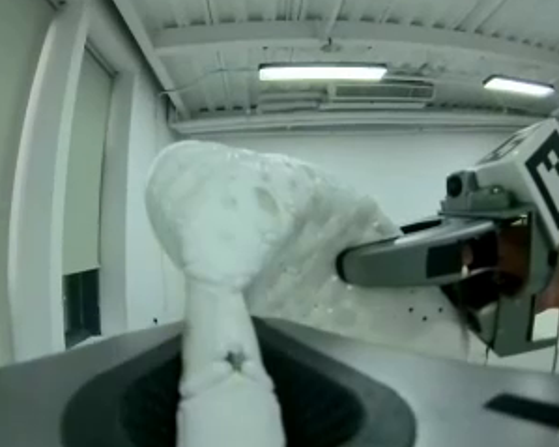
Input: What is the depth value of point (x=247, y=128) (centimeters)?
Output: Depth: 326.4 centimeters.
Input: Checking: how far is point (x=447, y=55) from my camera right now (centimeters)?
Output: About 256.8 centimeters.
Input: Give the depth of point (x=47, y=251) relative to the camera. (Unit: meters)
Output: The depth is 1.041 meters.
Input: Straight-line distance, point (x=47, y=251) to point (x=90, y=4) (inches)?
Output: Approximately 57.2 inches.
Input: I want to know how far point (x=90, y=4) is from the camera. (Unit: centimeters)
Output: 112.4 centimeters or so.
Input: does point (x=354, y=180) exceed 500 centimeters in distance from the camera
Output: No
